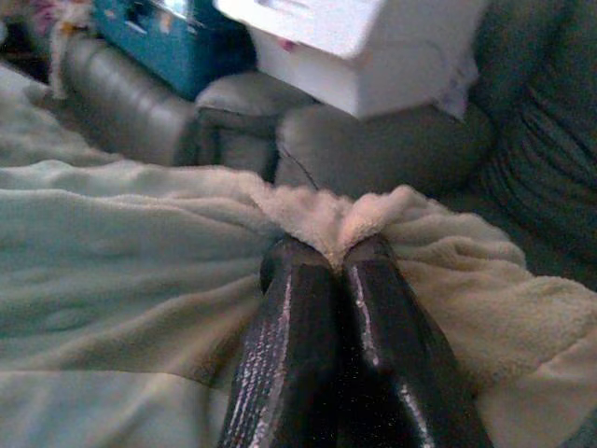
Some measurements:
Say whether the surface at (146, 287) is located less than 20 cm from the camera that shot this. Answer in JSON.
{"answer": true}
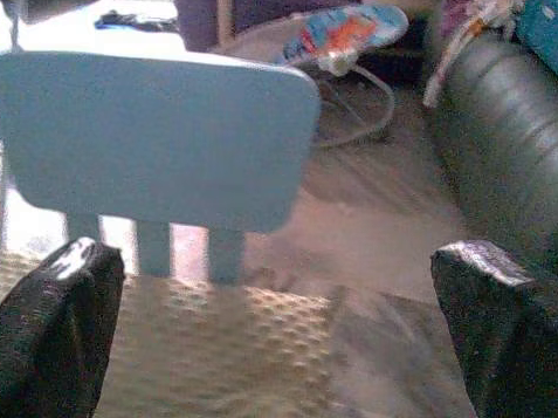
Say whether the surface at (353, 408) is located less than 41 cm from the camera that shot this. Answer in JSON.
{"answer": false}
